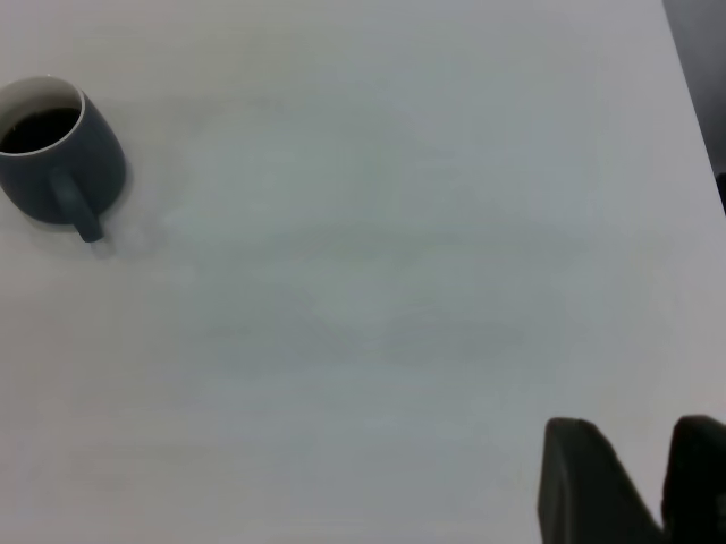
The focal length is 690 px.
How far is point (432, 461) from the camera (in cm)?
46.1
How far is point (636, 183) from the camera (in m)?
0.576
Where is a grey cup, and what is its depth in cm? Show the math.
Location: (58, 153)
Edges: (63, 81), (63, 224)
Size in the image = 224 − 81 = 143 px
Actual size ≈ 10.8 cm
Depth = focal length × actual size / size in the image = 690 × 10.8 / 143 = 52.1 cm
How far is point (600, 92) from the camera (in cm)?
62.5
